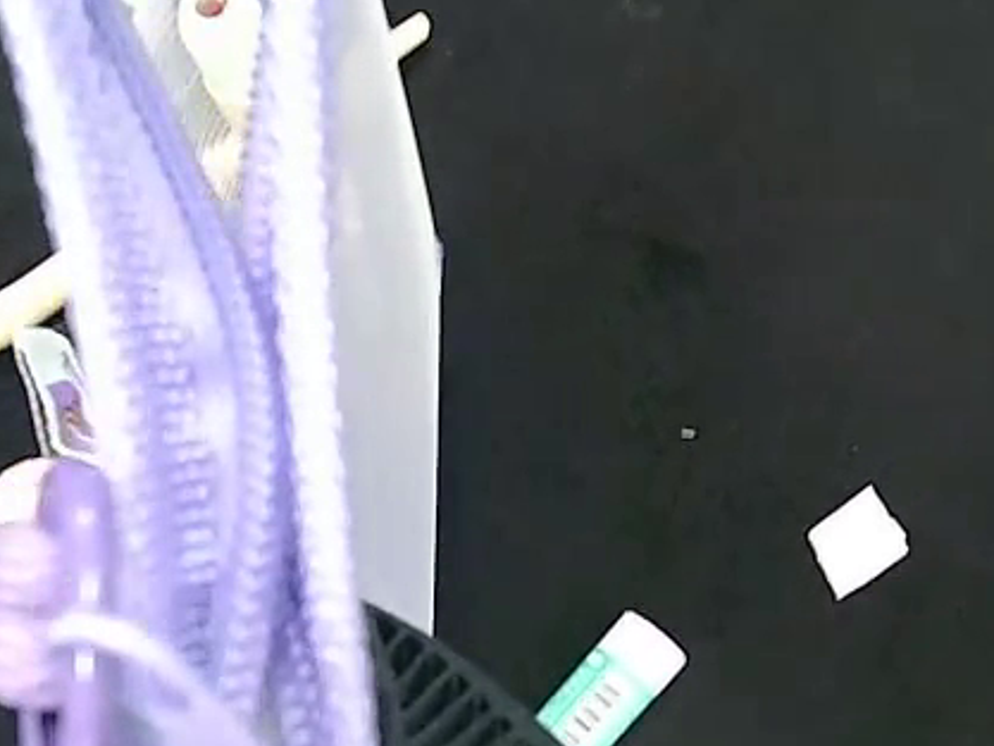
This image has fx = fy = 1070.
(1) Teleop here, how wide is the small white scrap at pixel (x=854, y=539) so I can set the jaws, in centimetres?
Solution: 2.4 cm
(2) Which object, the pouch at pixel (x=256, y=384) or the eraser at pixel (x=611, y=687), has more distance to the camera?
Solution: the eraser
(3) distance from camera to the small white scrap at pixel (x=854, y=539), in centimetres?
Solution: 29.7 cm
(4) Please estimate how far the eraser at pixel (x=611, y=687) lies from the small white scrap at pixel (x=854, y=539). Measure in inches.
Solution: 3.2 in
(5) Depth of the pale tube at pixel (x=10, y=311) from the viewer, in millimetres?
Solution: 265 mm
